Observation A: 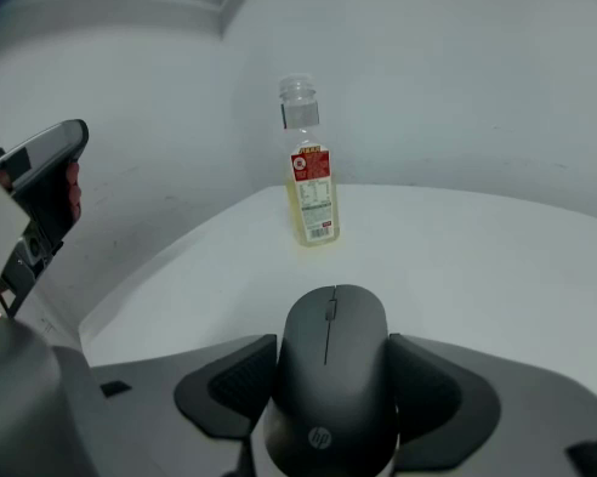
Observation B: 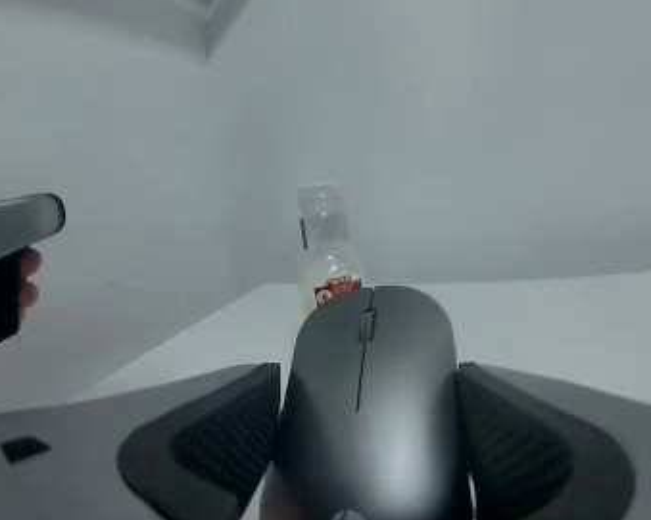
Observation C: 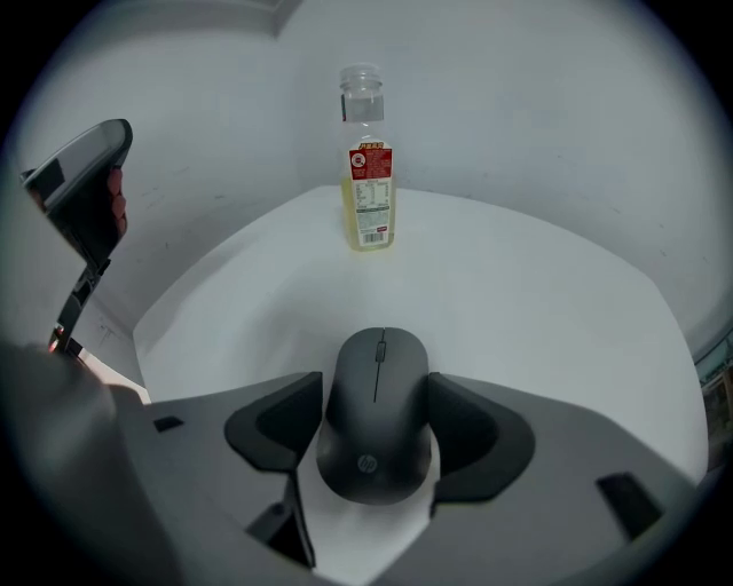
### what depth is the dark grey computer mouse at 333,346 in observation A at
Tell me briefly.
Roughly 3.0 in from the viewpoint.

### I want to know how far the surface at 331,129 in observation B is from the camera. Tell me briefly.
Somewhere near 27.2 in.

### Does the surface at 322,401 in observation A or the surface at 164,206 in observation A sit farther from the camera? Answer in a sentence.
The surface at 164,206 in observation A is further.

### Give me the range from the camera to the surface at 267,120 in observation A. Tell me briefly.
About 27.5 in.

